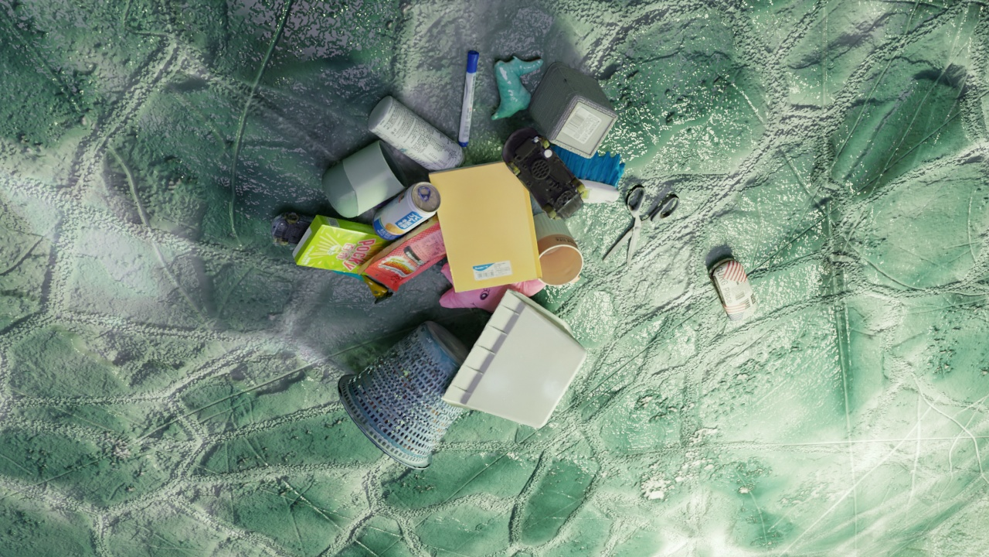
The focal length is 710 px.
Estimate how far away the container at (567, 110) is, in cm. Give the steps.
Endpoints: (536, 87), (610, 129)
Real span ≈ 12.5 cm
Span in the image = √((610 − 536)² + (129 − 87)²) = 85 px
Depth = focal length × real span ÷ span in the image = 710 × 12.5 ÷ 85 = 104.4 cm
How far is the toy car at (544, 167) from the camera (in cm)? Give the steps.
Endpoints: (512, 133), (575, 211)
Real span ≈ 14.8 cm
Span in the image = √((575 − 512)² + (211 − 133)²) = 100 px
Depth = focal length × real span ÷ span in the image = 710 × 14.8 ÷ 100 = 105.1 cm
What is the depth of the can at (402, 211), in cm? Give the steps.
Endpoints: (375, 231), (437, 190)
Real span ≈ 11.4 cm
Span in the image = √((437 − 375)² + (231 − 190)²) = 74 px
Depth = focal length × real span ÷ span in the image = 710 × 11.4 ÷ 74 = 109.4 cm
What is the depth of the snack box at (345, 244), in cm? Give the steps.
Endpoints: (305, 231), (385, 246)
Real span ≈ 12.9 cm
Span in the image = √((385 − 305)² + (246 − 231)²) = 81 px
Depth = focal length × real span ÷ span in the image = 710 × 12.9 ÷ 81 = 113.1 cm
